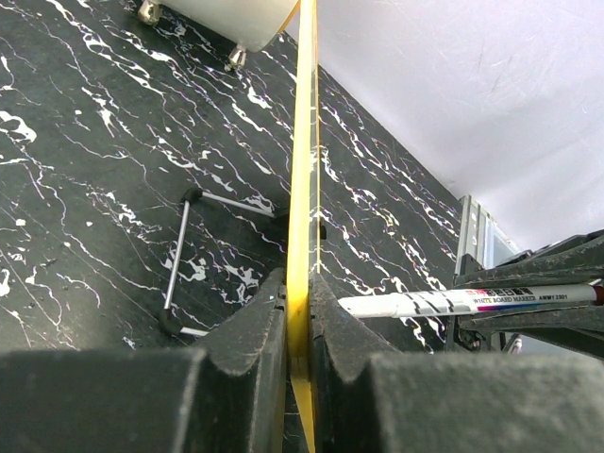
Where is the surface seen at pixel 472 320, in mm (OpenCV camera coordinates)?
(71, 39, 168)

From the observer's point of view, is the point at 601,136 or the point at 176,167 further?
the point at 601,136

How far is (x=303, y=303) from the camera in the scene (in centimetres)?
11.9

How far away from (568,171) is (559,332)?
71.6cm

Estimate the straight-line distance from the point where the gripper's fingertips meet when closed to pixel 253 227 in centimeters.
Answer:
30.7

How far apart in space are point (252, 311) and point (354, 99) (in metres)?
0.734

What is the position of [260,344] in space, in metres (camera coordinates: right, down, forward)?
(-0.008, 0.023, 0.080)

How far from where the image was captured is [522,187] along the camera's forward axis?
31.78 inches

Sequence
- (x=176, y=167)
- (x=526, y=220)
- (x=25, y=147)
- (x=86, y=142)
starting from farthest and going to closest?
1. (x=526, y=220)
2. (x=176, y=167)
3. (x=86, y=142)
4. (x=25, y=147)

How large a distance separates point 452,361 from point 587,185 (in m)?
0.902

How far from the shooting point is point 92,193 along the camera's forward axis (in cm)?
35.9

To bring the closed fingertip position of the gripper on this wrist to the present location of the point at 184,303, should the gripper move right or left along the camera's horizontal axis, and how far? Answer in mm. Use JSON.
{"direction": "left", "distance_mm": 101}

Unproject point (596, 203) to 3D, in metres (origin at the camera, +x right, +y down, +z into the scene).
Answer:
(0.567, -0.044, 0.774)

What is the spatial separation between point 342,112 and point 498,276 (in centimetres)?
59.4

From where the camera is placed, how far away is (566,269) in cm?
15.4

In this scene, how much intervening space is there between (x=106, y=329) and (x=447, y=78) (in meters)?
0.689

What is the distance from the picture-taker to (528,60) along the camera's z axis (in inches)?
26.62

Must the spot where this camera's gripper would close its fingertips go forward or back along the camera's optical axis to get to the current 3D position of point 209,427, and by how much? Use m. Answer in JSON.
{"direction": "back", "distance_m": 0.112}

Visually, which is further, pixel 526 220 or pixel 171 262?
pixel 526 220

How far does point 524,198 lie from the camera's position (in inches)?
32.26

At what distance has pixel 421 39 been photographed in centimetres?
71.5

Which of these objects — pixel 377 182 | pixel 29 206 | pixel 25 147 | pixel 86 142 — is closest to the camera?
pixel 29 206

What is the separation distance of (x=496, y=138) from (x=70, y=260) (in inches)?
28.97

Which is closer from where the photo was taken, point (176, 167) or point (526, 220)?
point (176, 167)

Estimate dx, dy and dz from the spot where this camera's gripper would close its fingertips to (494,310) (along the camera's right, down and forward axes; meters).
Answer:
(0.080, 0.015, 0.015)

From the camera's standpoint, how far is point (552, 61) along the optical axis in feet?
2.181

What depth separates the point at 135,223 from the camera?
369 mm
